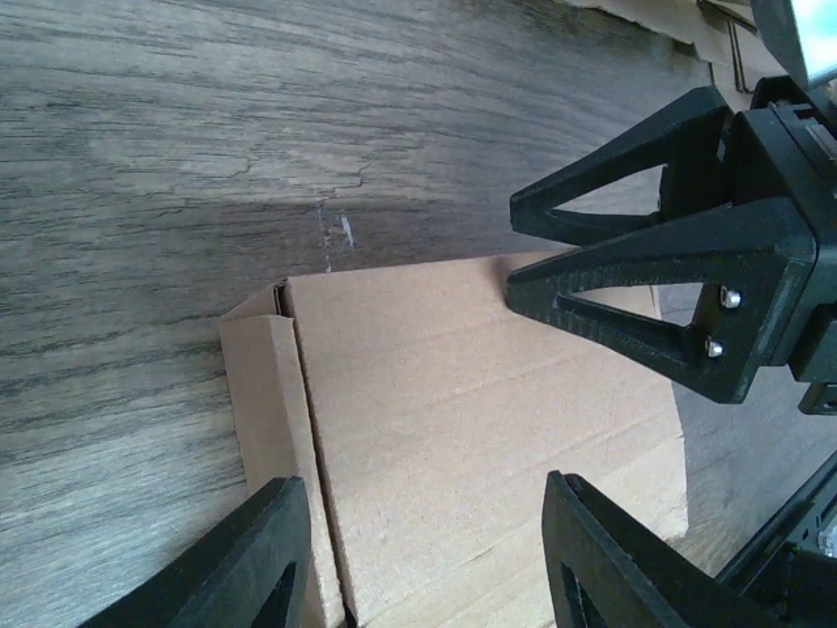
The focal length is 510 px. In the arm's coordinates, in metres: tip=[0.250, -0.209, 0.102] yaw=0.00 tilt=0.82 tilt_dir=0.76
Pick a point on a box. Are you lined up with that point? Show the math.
Box: at (425, 406)
Spot straight below the gripper: (325, 471)
Gap right in the image ≈ 0.032 m
Gap up in the image ≈ 0.015 m
Image right, in the arm's axes = (cos(yaw), sin(yaw)) = (cos(0.00), sin(0.00)) = (1.000, 0.000)
Image up, in the arm's axes = (-sin(yaw), cos(yaw)) = (0.000, 1.000)
Move = gap right * image right + gap up * image up = 0.032 * (1.000, 0.000) + 0.015 * (0.000, 1.000) = (0.032, 0.015) m
New position = tip + move = (0.250, -0.209) + (0.032, 0.015) = (0.282, -0.194) m
Distance to move = sqrt(0.032^2 + 0.015^2) = 0.035 m
Lined up (within 0.02 m)? 0.035 >= 0.02, so no
